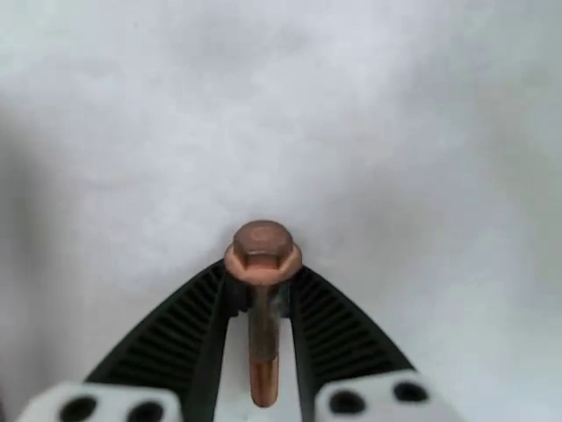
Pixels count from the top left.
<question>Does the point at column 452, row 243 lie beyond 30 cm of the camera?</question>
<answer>no</answer>
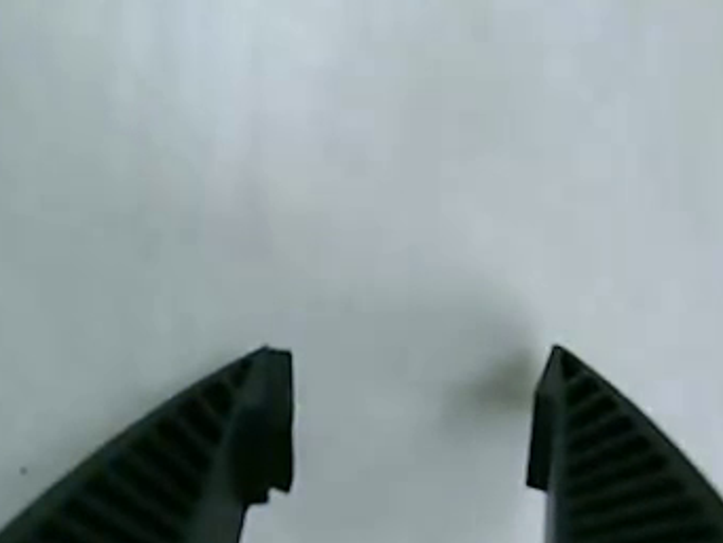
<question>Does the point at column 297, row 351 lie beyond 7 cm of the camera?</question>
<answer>yes</answer>
